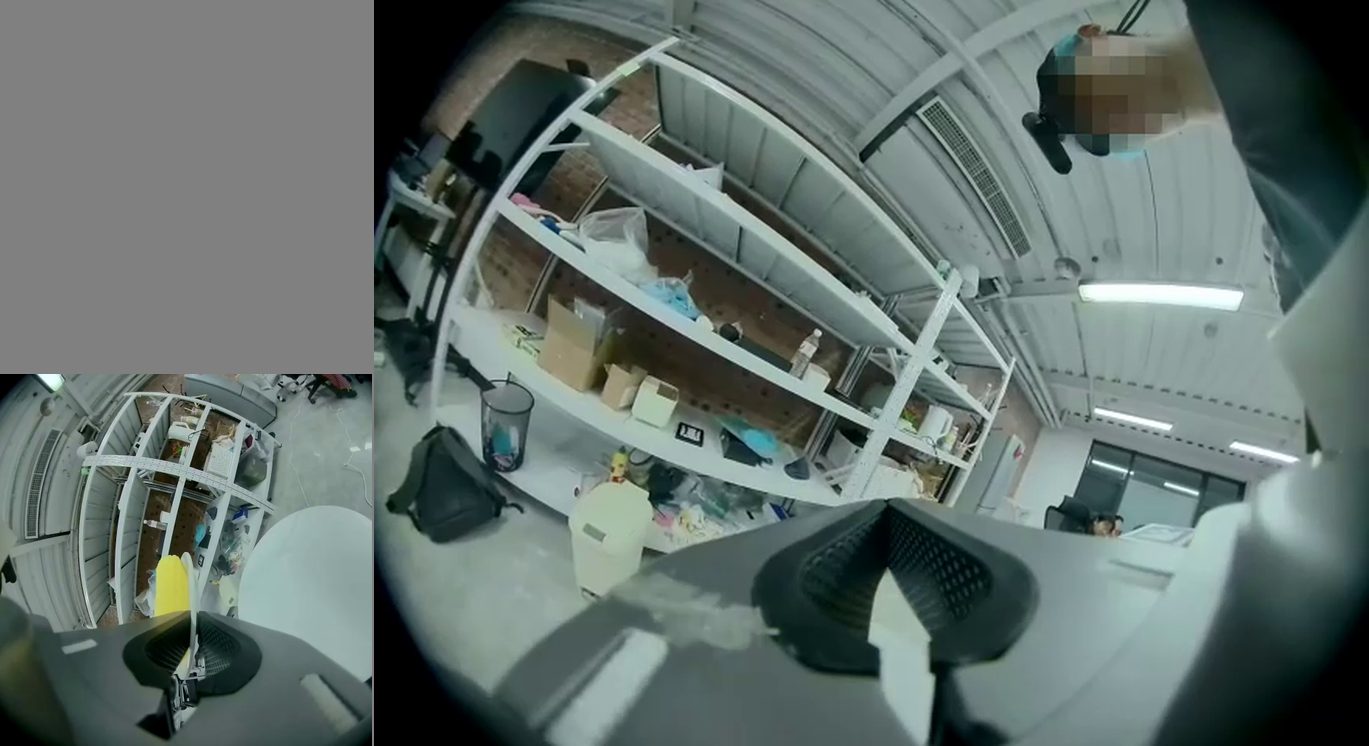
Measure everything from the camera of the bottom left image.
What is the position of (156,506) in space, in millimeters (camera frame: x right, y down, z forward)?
(-397, -702, 1355)

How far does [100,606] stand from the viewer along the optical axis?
4.342 feet

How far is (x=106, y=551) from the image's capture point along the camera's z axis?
1356 mm

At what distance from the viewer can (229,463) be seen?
75.8 cm

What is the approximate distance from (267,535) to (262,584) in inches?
6.69

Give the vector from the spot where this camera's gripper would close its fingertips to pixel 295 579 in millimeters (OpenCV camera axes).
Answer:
(272, 1, 93)

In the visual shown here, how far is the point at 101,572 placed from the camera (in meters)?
1.301

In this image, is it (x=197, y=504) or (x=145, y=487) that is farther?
(x=197, y=504)

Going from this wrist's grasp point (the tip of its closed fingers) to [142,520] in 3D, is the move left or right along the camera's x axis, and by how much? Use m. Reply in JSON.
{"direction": "left", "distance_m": 0.567}

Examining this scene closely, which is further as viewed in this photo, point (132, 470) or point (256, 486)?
point (256, 486)

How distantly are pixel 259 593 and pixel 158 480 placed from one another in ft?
5.149

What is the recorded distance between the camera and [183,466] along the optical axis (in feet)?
2.399

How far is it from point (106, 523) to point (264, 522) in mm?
1885

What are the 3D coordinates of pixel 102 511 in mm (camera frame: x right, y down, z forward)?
(-964, -549, 1040)

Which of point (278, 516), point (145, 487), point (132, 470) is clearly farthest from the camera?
point (145, 487)

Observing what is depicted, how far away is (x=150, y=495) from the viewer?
51.04 inches

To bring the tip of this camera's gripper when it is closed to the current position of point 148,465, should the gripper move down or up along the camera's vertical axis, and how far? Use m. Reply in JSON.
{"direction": "up", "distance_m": 0.807}

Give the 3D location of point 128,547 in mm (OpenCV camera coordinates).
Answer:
(-641, -139, 1153)

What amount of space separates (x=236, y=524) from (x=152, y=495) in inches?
45.08

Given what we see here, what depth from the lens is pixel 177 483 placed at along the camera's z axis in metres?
1.242

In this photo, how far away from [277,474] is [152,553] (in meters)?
1.898

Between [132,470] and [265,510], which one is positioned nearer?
[132,470]

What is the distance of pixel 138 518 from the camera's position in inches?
48.88

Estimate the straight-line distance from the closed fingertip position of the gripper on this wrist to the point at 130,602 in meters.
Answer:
1.703

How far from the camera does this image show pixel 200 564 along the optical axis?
1155 mm

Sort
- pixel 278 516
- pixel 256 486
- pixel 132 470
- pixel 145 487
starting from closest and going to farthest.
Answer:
pixel 132 470 → pixel 278 516 → pixel 256 486 → pixel 145 487

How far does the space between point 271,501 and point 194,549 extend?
3.352ft
